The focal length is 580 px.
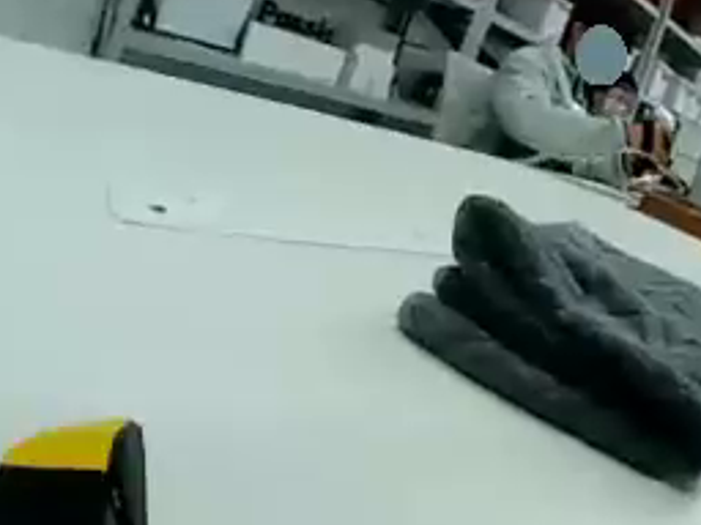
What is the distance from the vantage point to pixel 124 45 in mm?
1803

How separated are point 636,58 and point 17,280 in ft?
12.67

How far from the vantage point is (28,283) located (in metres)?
0.22

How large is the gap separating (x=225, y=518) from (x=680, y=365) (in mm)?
211

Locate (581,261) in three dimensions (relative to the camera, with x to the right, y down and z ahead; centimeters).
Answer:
(12.2, 0.1, 29.1)

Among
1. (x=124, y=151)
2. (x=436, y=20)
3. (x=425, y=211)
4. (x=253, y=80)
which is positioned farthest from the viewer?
(x=436, y=20)

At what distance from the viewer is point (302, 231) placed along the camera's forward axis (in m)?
0.40

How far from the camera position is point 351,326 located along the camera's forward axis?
29.4cm

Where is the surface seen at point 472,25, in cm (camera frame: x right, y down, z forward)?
(52.4, -105.2, 238.7)

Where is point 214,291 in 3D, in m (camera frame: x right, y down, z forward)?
(-0.067, 0.015, 0.281)

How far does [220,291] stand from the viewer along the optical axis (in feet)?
0.94

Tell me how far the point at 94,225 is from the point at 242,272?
0.09 m

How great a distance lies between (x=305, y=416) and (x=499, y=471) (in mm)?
76

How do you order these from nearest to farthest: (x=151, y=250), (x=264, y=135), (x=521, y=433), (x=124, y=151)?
(x=521, y=433) → (x=151, y=250) → (x=124, y=151) → (x=264, y=135)

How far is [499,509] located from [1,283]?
0.21 meters

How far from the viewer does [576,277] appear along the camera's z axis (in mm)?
290

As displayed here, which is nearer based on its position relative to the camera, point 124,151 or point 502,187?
point 124,151

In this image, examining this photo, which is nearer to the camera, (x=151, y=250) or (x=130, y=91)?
(x=151, y=250)

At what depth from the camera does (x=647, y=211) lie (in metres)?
1.24

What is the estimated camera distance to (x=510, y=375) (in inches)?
10.40

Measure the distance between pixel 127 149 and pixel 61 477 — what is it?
39.4 cm

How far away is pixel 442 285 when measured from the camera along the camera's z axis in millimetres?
300

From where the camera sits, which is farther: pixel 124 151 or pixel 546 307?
pixel 124 151
